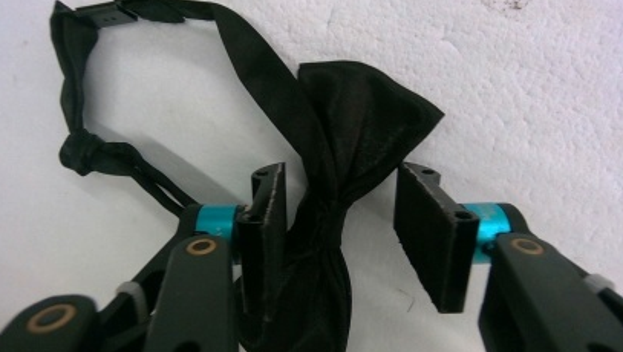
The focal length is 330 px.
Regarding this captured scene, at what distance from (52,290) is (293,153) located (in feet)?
0.37

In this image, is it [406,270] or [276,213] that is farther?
[406,270]

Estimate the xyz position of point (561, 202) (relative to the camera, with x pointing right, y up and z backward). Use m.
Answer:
(0.078, -0.008, -0.105)

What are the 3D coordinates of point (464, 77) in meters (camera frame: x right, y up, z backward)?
(0.049, 0.032, -0.107)

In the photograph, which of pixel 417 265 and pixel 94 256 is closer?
pixel 417 265

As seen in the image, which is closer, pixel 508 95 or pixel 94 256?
pixel 508 95

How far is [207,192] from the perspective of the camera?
4.73 inches

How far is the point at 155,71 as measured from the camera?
12.1 centimetres

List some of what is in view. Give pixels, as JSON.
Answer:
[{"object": "black bow tie", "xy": [343, 147]}]

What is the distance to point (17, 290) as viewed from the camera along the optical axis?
0.13 meters

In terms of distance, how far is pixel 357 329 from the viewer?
11.5 centimetres

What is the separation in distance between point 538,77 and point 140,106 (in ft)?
0.45

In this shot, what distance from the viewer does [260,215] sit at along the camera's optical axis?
72mm

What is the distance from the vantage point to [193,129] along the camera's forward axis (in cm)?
12.0

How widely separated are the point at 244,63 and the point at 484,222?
8.1 cm

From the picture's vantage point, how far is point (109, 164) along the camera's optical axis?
112mm

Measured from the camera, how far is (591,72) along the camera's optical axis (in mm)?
102

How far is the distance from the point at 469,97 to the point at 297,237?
70 mm
